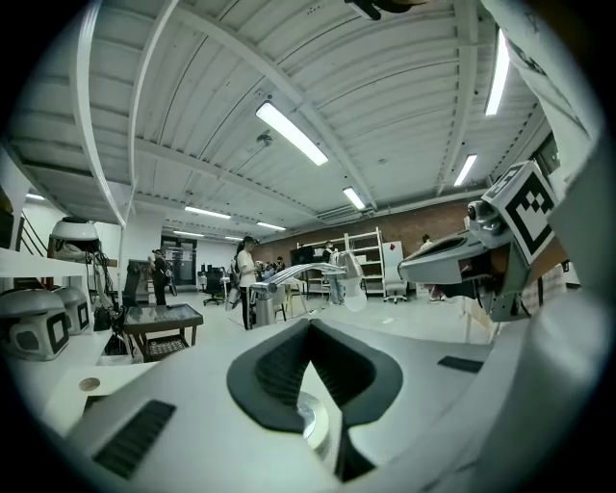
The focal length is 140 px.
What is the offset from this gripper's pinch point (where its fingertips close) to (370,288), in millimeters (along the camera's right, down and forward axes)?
(1859, 1241, 3852)

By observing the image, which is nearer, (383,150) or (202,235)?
(383,150)

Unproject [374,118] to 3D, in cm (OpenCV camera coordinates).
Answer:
(93.2, -171.1, 150.0)

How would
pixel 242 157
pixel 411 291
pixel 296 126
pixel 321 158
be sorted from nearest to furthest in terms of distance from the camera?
1. pixel 296 126
2. pixel 321 158
3. pixel 242 157
4. pixel 411 291

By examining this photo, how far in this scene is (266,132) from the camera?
1446 millimetres

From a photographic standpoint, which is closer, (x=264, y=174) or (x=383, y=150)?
(x=383, y=150)

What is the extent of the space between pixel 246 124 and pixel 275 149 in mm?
622

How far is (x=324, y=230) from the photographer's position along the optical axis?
5.280 m

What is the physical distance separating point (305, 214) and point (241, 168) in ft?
7.878

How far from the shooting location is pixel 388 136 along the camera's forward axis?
1.775 meters

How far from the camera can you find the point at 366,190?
10.041ft

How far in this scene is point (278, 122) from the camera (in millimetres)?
1260

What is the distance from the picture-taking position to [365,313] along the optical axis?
2606 millimetres

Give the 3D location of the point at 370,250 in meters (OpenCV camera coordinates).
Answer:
(1.963, 0.200, 4.261)

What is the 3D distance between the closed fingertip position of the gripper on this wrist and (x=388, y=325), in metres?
2.496

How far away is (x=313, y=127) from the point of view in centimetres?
157.0

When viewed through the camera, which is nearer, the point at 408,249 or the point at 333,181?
the point at 333,181

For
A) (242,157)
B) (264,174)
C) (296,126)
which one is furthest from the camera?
(264,174)

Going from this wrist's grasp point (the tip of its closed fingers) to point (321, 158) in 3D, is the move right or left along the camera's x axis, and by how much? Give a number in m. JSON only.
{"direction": "right", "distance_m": 0.212}

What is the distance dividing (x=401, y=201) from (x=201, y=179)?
17.702 feet

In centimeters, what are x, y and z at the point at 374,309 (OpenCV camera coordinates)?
(144.3, 137.8, 274.5)

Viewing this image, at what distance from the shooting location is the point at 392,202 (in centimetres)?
418.2

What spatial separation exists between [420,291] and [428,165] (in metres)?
3.107

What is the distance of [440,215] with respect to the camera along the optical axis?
340.6cm

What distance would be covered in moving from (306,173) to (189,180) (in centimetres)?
246.7

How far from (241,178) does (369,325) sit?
3.546 m

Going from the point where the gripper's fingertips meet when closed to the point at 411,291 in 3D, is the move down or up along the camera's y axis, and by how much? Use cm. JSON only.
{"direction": "down", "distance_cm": 131.4}
